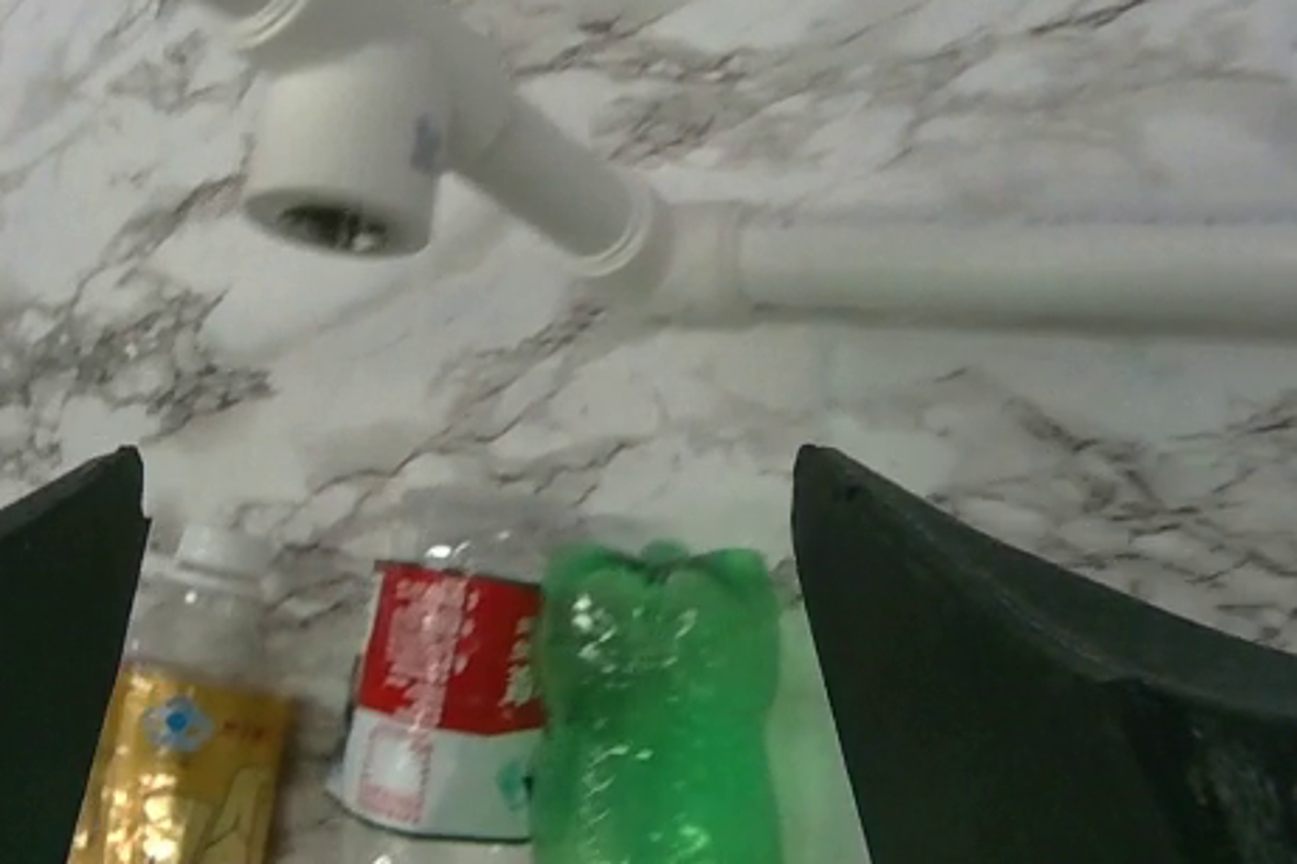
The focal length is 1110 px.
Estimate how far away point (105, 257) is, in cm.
50.2
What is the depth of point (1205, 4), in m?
0.282
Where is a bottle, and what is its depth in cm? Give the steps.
Position in the image: (656, 648)
Edge pixels: (536, 776), (767, 769)
Span in pixels = √((767 - 536)² + (776 - 769)²) = 231 px
Actual span ≈ 5.4 cm
Depth = focal length · actual span / span in pixels = 1110 · 5.4 / 231 = 25.9 cm
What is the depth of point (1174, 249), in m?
0.247
